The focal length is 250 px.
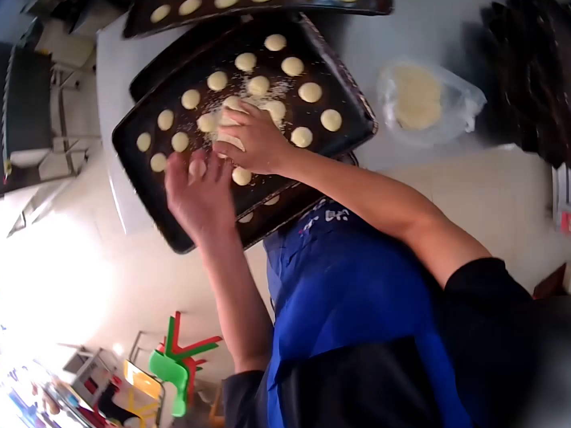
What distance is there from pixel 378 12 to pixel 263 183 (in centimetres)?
47.2

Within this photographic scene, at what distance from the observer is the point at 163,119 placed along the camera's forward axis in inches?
22.00

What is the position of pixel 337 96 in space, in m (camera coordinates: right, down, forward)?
(0.120, -0.280, 0.535)

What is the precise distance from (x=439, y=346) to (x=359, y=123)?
0.503 m

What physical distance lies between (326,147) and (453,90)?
0.401 m

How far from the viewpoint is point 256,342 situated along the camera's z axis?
36.8cm

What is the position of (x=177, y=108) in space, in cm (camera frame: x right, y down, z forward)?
(-28.6, -27.2, 55.9)

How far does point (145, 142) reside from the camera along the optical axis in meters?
0.572

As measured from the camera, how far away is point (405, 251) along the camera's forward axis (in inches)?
13.54

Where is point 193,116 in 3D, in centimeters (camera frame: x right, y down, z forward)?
(-23.6, -24.4, 56.3)

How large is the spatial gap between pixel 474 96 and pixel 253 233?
2.296 feet

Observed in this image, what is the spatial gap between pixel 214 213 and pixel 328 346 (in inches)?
9.01

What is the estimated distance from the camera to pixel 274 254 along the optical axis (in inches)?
23.47

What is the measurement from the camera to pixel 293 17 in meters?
0.469

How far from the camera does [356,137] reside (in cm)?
55.0

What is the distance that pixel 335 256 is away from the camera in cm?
36.8

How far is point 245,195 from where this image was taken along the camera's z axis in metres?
0.602

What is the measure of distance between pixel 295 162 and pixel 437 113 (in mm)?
461
